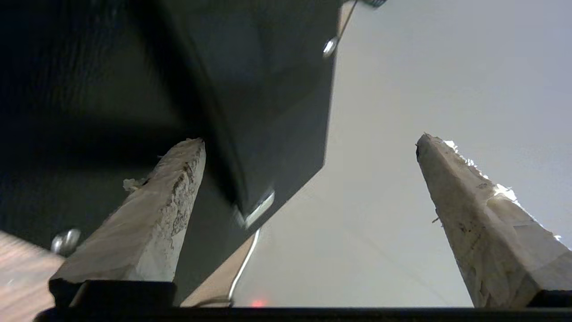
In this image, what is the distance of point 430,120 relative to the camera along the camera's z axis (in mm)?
453

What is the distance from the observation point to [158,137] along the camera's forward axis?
11.4cm

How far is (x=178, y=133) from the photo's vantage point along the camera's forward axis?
4.70 inches

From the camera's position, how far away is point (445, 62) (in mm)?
450

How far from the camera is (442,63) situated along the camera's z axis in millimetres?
451

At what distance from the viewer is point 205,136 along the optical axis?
5.12 inches

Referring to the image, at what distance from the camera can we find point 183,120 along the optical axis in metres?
0.118
